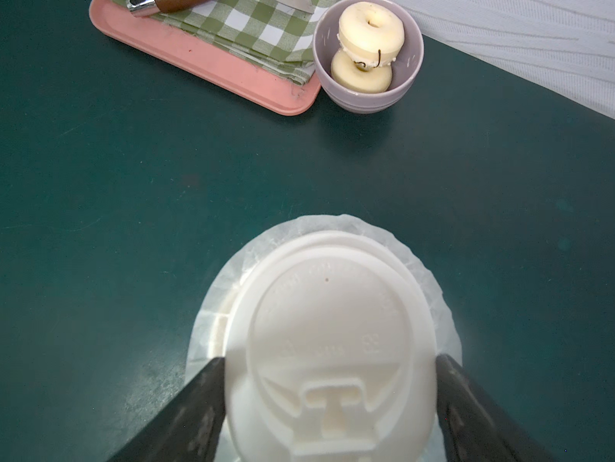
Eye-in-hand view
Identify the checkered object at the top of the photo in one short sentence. It is a green and white checkered cloth.
How far is the spot at pixel <160, 169> from where the picture was taken? 0.318m
Please report the distance between the lens and the spot at pixel <349, 301>. 0.100m
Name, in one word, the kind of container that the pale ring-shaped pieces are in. Bowl
Say the depth of the spot at pixel <224, 97>. 0.338m
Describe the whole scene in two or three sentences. A gripper with dark fingers is over a dark green surface, with a white plastic lid between its fingers and a round white item with a wavy edge beneath. Toward the top are a pink tray with a green and white checkered cloth and a small pale purple bowl holding ring-shaped pieces. A white textured fabric fills the upper right corner.
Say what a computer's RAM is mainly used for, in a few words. Temporarily holding data in use
What is the depth value of the lid located at <328, 320>? 0.097m
